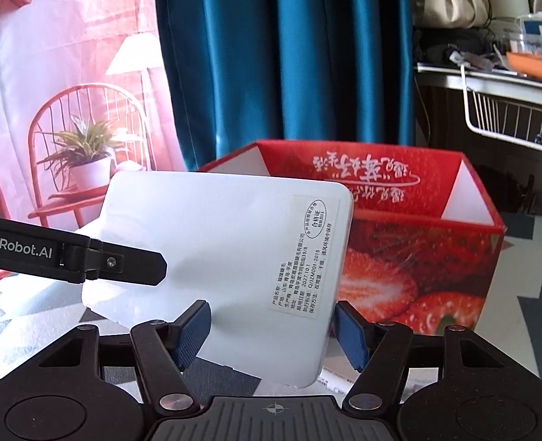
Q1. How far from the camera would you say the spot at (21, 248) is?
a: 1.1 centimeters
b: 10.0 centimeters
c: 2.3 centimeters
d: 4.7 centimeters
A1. b: 10.0 centimeters

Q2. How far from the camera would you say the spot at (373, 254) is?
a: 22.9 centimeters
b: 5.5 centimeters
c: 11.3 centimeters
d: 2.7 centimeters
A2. a: 22.9 centimeters

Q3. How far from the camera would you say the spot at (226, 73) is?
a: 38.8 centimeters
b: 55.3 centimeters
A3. b: 55.3 centimeters

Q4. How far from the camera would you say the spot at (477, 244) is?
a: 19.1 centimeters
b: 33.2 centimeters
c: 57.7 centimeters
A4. a: 19.1 centimeters

